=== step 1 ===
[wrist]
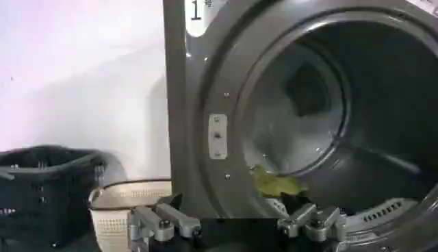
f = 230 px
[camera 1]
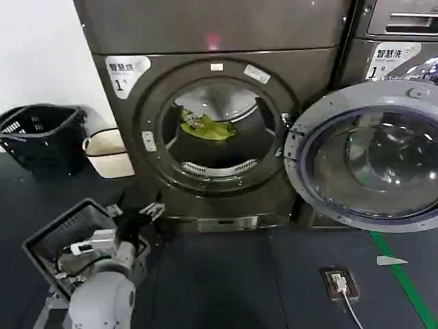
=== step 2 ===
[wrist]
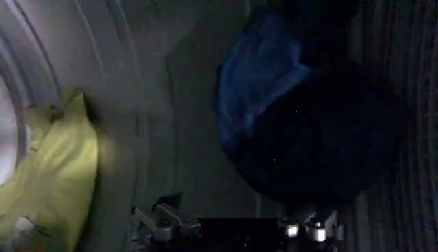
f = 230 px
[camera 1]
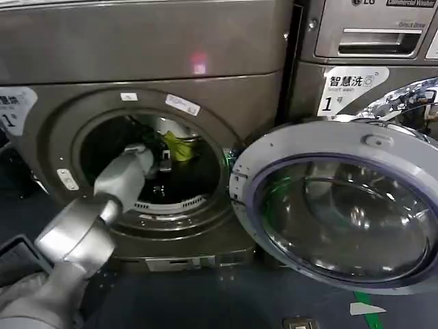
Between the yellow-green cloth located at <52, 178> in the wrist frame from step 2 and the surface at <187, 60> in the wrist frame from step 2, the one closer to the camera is the surface at <187, 60> in the wrist frame from step 2.
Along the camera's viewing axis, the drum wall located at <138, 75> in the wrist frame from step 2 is 33 cm out.
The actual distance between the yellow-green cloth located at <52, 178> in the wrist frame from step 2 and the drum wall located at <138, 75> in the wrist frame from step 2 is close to 24 cm.
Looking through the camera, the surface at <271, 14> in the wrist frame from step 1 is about 17 cm away.
